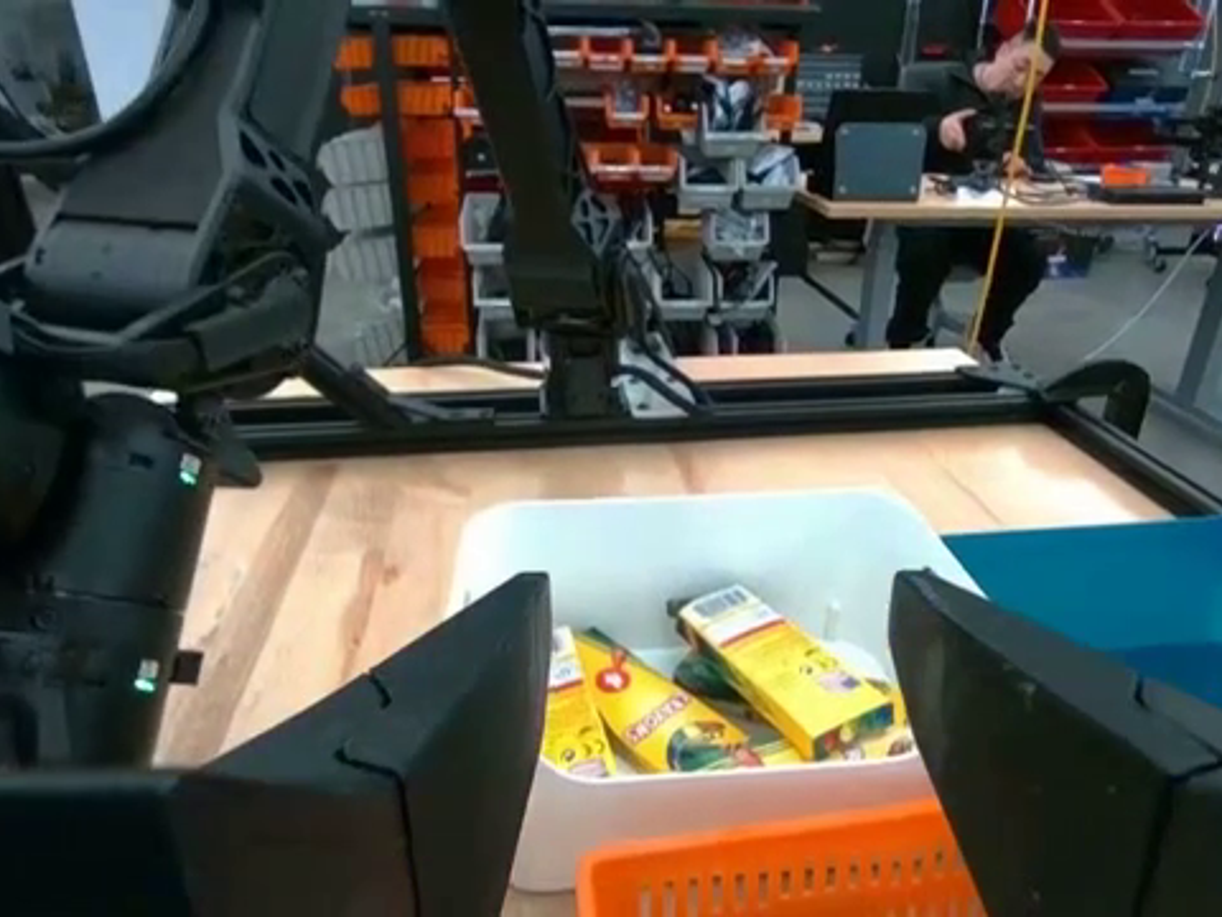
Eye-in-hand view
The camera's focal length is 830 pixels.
closest between the yellow box located at <815, 699> and the orange tray located at <859, 864>: the orange tray
physical length of the yellow box located at <815, 699>: 3.5 inches
dist the yellow box located at <815, 699> to the orange tray located at <859, 864>: 2.7 inches
